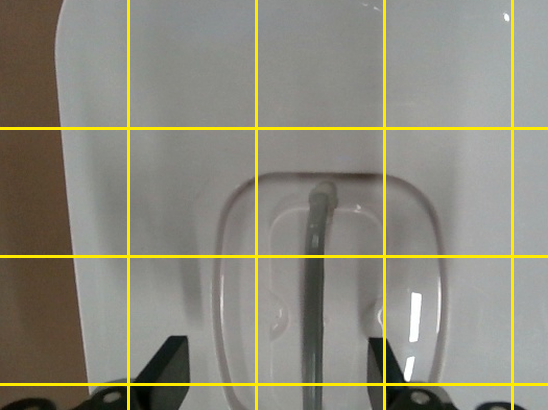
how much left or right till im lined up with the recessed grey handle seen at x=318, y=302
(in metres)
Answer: 0.018 meters right
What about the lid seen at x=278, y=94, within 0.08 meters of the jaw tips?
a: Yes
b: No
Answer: b
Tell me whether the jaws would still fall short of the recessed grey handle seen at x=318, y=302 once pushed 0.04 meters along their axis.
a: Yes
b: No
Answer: b
